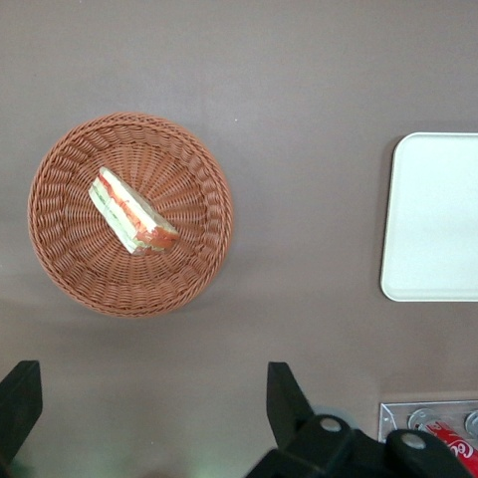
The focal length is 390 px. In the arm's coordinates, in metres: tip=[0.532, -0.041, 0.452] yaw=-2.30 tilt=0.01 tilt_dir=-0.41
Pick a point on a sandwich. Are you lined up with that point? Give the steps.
Sandwich: at (131, 211)
Going straight down, the gripper lands at: (177, 236)
Error right in the picture ≈ -0.057 m
Error up in the picture ≈ 0.041 m
Picture right, in the arm's axes = (cos(yaw), sin(yaw)) = (cos(-2.30), sin(-2.30)) = (-0.666, -0.746)
Picture up, in the arm's axes = (-sin(yaw), cos(yaw)) = (0.746, -0.666)
Move = error right · picture right + error up · picture up = -0.057 · (-0.666, -0.746) + 0.041 · (0.746, -0.666) = (0.069, 0.015) m
New position = tip + move = (0.532, -0.041) + (0.069, 0.015) = (0.601, -0.026) m
Length of the move = √(0.069² + 0.015²) = 0.071 m
Lined up (within 0.02 m)? 0.071 ≥ 0.02, so no
